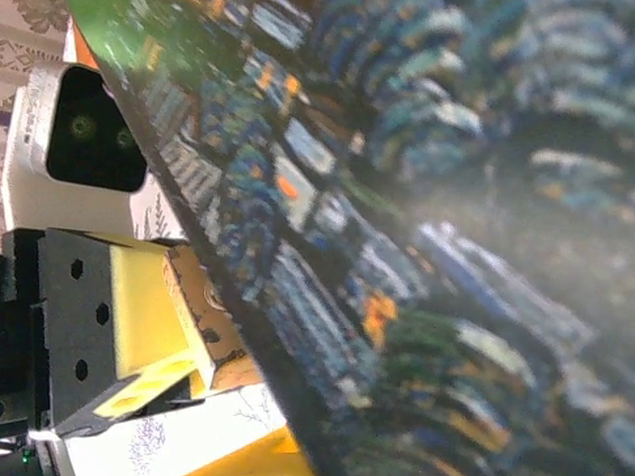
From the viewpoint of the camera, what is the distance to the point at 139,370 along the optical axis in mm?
128

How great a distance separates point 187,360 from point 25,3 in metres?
0.67

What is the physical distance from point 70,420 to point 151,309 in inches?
1.66

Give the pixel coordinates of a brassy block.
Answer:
(202, 313)

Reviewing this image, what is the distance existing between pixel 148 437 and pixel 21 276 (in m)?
0.16

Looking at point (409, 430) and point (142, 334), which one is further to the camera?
point (142, 334)

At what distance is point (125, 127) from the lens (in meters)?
0.20

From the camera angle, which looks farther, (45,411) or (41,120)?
(41,120)

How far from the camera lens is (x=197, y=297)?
5.17 inches

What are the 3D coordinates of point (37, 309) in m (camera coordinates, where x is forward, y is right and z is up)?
(0.161, -0.089, -0.023)

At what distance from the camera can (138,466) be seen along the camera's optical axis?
0.29m

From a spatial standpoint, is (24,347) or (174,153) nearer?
(174,153)

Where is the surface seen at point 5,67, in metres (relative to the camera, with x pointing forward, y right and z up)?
(0.635, -0.387, 0.212)

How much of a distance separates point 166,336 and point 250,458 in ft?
0.21

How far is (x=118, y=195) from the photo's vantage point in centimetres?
19.9

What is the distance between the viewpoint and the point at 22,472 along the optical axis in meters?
0.43

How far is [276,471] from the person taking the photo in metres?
0.07

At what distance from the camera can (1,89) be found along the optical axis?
25.13 inches
